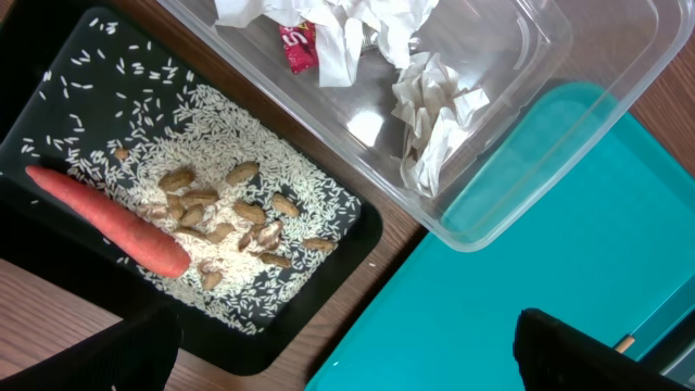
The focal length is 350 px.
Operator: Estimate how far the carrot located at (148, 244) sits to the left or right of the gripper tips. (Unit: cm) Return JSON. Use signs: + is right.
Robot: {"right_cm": -15.3}
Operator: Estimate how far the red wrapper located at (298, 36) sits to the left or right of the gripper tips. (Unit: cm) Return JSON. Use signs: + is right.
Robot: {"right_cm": -3.2}
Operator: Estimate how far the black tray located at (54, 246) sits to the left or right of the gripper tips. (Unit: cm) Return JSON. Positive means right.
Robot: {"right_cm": -22.9}
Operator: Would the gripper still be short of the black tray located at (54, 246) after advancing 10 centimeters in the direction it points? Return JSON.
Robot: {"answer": true}
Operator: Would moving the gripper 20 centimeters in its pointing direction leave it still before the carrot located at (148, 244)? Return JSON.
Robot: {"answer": false}
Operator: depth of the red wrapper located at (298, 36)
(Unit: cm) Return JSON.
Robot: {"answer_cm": 22.5}
